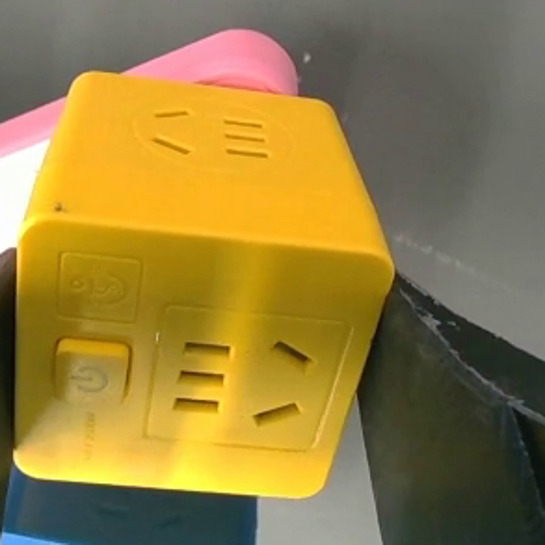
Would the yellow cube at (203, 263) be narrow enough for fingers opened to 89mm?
Yes.
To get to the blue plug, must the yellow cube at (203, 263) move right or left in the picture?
Left.
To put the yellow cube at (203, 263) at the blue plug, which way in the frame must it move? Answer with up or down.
Down.
